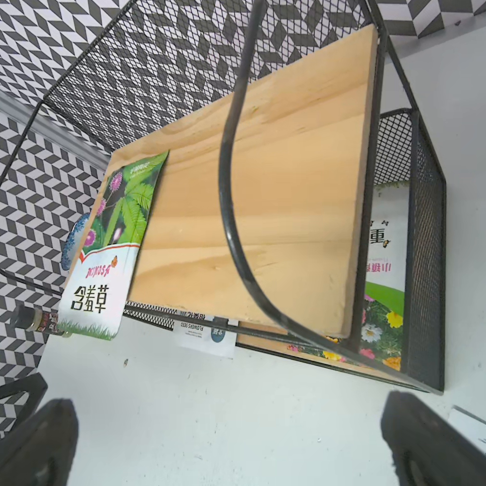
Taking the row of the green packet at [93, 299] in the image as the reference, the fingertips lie below it.
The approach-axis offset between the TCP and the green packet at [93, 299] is 13.4 centimeters.
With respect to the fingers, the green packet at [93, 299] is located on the left.
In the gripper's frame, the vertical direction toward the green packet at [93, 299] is down.
